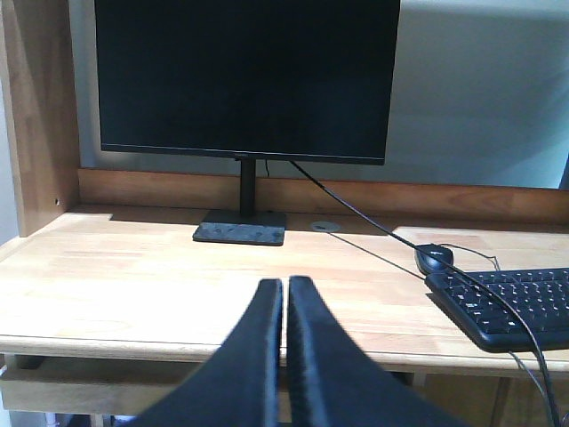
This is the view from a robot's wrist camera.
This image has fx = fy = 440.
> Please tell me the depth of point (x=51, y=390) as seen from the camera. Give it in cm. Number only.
54.7
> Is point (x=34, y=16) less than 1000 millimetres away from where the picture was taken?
Yes
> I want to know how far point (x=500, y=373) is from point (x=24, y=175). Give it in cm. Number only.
79.0
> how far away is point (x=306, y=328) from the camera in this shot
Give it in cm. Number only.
8.8
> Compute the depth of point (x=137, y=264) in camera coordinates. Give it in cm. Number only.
71.2
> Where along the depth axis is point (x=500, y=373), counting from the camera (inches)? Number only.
20.9
